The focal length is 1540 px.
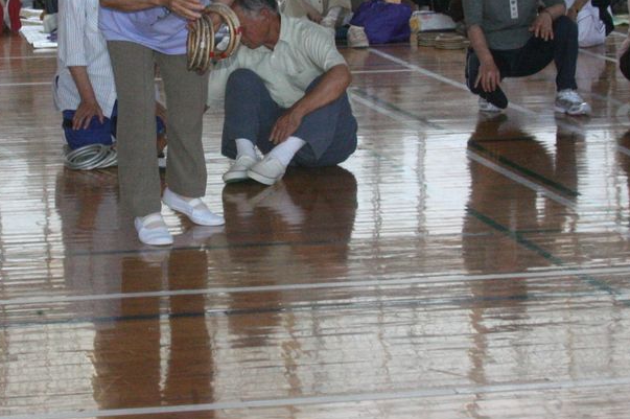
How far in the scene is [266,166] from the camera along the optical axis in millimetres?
5538

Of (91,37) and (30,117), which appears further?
(30,117)

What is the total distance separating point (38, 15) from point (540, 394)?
29.1ft

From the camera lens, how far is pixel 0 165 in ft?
19.6

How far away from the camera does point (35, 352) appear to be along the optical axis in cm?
362

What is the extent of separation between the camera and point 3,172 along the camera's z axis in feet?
19.1

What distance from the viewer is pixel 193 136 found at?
488cm

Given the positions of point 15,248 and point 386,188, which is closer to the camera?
point 15,248

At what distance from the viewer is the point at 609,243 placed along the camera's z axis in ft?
15.2

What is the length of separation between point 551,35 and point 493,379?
151 inches

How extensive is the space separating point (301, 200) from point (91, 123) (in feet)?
3.34

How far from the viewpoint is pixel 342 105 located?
18.8ft

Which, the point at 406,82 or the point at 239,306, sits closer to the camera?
the point at 239,306

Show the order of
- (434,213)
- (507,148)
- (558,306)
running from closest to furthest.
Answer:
(558,306) → (434,213) → (507,148)

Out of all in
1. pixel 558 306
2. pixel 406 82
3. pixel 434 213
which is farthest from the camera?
pixel 406 82

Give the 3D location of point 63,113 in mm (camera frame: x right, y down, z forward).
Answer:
(-1008, -385, 6142)

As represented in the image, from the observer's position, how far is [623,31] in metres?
10.7

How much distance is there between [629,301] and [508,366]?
649mm

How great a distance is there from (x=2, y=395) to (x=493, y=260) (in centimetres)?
167

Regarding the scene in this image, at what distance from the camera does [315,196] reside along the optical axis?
538 centimetres

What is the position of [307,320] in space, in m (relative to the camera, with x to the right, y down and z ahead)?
(-0.02, 0.28, 3.86)

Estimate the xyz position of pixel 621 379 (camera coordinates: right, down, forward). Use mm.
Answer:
(663, 369, 3369)

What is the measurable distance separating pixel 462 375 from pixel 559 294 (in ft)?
2.50
